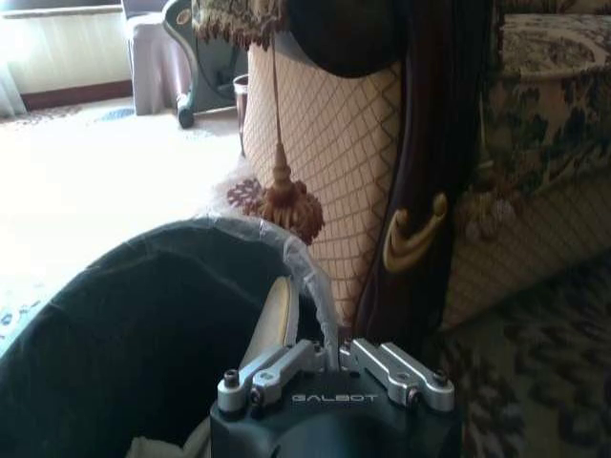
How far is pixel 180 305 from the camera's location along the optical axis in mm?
253

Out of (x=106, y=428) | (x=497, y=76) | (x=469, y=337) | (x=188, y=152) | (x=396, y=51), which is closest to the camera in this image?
(x=106, y=428)

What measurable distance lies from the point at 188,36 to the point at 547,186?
1866 millimetres

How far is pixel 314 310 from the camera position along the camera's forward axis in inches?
7.44

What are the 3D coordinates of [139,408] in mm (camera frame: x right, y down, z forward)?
(-138, 105, 251)

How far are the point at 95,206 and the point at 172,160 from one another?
37.8cm

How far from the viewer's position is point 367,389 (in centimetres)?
12.5

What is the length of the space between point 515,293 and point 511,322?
55 millimetres

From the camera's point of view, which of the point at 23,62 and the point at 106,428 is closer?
the point at 106,428

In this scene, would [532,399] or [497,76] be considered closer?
[497,76]

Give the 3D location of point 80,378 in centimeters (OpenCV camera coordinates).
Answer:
(-16.1, 7.5, 21.6)

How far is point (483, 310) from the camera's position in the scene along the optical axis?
26.64 inches

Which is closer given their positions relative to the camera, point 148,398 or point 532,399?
point 148,398

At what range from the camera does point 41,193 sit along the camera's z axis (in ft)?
4.317

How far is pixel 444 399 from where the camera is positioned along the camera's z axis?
117 millimetres

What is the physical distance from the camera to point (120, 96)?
2.482 meters

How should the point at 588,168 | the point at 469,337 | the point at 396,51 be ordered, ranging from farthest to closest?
the point at 469,337
the point at 588,168
the point at 396,51

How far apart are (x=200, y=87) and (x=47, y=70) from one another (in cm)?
134.5

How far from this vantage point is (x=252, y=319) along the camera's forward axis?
0.832ft

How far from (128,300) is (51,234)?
114.4cm

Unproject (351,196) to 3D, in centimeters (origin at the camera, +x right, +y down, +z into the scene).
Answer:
(6.9, -4.9, 52.1)

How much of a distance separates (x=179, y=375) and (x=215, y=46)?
1913 mm

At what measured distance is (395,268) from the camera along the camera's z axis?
1.602 feet
